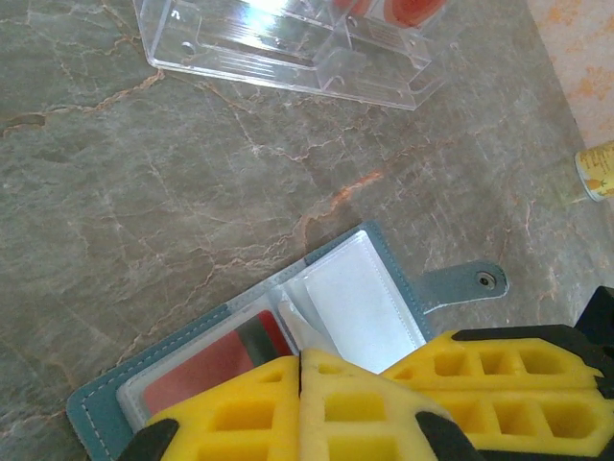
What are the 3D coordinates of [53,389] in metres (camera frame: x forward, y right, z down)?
(0.108, -0.072, 0.046)

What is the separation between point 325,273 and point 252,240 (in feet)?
0.13

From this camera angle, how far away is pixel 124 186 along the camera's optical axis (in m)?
0.14

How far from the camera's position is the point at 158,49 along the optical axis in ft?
0.53

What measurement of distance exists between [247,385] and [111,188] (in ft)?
0.31

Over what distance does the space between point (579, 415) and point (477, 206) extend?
0.23m

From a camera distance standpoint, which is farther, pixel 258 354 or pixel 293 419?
pixel 258 354

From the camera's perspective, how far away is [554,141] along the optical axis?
1.596ft

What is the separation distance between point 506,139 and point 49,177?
39.6 centimetres

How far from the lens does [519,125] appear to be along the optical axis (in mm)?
421

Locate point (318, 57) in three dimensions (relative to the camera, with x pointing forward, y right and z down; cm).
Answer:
(22.8, 1.0, -10.6)

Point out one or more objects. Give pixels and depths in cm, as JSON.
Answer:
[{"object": "reddish plastic credit card", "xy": [206, 370], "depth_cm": 13.4}]

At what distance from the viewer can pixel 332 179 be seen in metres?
0.21

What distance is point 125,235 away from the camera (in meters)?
0.13

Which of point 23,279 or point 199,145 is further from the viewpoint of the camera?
point 199,145

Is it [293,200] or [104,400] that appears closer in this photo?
[104,400]

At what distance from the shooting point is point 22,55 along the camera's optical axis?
0.425ft

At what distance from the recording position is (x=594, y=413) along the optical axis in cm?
9.0
